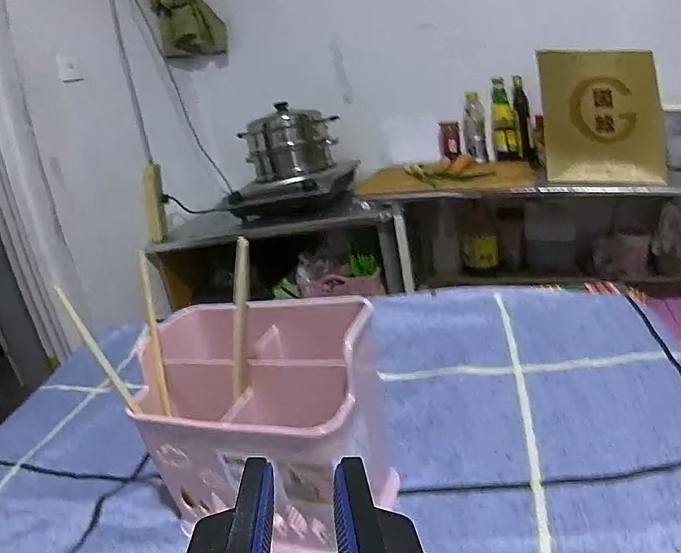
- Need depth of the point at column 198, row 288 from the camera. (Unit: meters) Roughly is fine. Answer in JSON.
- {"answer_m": 1.57}
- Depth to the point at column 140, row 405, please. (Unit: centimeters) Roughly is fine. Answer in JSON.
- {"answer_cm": 30}
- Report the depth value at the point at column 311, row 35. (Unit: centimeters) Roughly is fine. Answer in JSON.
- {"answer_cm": 154}
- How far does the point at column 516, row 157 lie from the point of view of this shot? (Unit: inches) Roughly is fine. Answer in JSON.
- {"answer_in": 56}
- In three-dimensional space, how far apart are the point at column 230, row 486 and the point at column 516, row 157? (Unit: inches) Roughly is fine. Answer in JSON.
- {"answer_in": 55}
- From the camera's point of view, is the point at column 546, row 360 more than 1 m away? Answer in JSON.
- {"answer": false}
